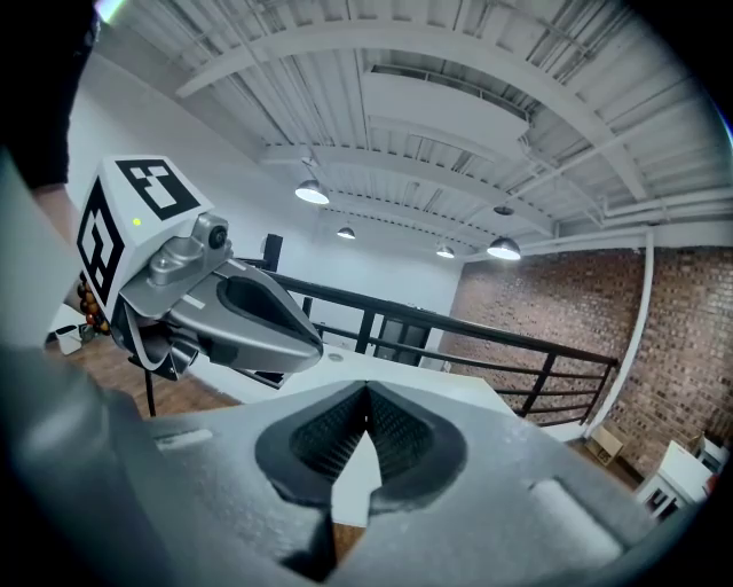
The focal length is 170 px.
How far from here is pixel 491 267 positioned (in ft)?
13.305

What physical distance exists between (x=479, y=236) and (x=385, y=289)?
3.186 metres

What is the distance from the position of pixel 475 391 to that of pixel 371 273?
17.086 ft

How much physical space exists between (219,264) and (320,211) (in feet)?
20.599

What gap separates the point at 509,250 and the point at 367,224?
4.471m

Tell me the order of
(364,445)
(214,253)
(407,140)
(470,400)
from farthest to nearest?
1. (407,140)
2. (470,400)
3. (364,445)
4. (214,253)

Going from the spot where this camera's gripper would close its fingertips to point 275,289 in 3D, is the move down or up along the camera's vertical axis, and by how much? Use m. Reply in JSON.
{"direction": "up", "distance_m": 0.057}

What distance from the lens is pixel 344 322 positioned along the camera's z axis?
17.614 ft

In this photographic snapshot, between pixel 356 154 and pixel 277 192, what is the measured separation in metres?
2.032

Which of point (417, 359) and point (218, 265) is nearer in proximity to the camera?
point (218, 265)

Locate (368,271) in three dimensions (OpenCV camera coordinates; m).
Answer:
(0.007, -0.757, 5.659)

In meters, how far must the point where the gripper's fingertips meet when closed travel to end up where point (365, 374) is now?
0.515

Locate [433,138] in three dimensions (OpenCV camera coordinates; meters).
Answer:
(0.651, -1.551, 1.316)

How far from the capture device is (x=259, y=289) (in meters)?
0.135

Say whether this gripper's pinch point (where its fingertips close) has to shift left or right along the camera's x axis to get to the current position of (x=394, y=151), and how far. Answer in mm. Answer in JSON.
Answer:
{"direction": "right", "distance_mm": 390}

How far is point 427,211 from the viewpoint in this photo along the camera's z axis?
382.8cm

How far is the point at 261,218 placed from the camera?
300.6 centimetres

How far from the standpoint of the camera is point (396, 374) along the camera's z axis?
0.611m

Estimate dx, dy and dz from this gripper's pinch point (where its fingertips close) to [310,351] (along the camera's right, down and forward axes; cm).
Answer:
(-3.7, -0.9, 1.9)

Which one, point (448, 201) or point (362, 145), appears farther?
point (448, 201)

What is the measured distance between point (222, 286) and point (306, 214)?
5437mm

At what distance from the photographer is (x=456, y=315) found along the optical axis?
5.251 meters

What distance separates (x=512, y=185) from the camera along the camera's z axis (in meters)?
1.813

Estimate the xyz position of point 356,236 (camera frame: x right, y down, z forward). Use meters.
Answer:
(-0.373, -1.907, 5.585)

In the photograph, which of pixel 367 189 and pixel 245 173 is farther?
pixel 367 189

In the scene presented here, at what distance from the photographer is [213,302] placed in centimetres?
9.3

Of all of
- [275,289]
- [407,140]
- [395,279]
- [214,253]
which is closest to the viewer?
[214,253]
